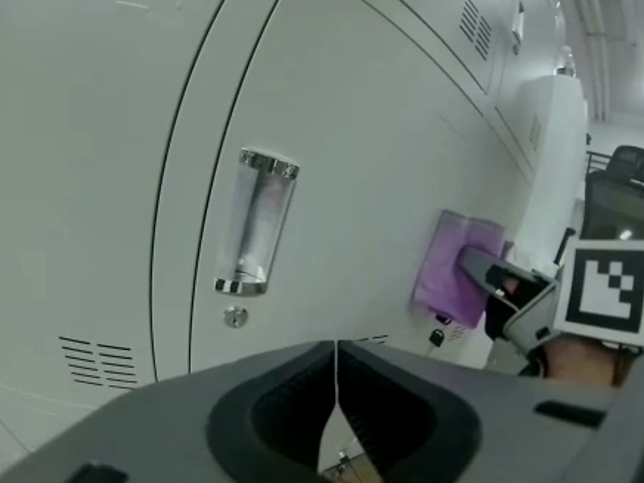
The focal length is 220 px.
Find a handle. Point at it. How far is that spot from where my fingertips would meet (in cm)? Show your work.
Where the fingertips would meet: pixel (346, 331), depth ≈ 11.0 cm
Handle: pixel (265, 183), depth ≈ 14.7 cm
Ahead = object depth − fingertip depth = 14.7 − 11.0 = 3.7 cm
Right of the fingertips ≈ -5.3 cm
Down from the fingertips ≈ -8.4 cm
Total distance = √(ahead² + right² + down²) = √(3.7² + (-5.3)² + (-8.4)²) = 10.6 cm
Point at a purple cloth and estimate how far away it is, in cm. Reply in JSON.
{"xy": [442, 287], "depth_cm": 24.5}
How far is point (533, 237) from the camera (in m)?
0.411
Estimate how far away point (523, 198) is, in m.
0.389
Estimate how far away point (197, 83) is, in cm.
10.6
